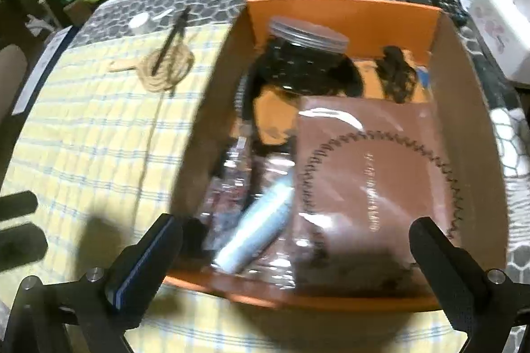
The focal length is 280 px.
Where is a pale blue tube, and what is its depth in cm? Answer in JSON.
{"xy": [258, 224], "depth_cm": 22.2}
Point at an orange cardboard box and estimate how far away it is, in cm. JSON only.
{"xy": [473, 126], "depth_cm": 21.9}
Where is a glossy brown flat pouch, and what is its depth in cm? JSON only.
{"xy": [374, 179], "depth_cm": 21.7}
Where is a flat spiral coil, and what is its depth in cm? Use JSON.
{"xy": [167, 67], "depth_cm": 35.6}
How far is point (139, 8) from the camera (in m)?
0.480
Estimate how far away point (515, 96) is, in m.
0.305
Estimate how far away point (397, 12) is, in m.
0.280
